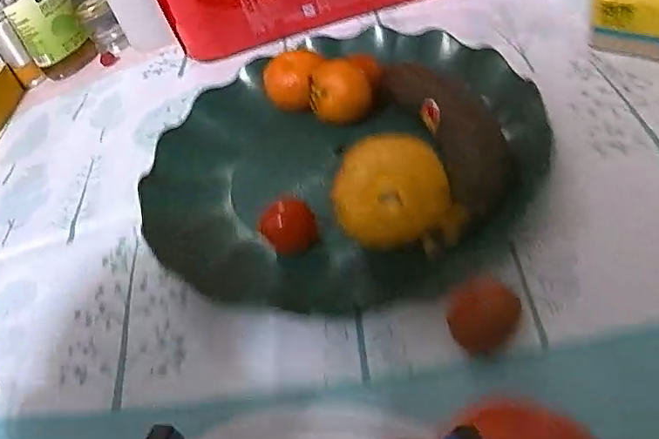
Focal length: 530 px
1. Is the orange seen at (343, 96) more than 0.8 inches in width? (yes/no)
Yes
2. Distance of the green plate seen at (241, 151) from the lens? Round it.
13 inches
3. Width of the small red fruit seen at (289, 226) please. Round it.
1 inch
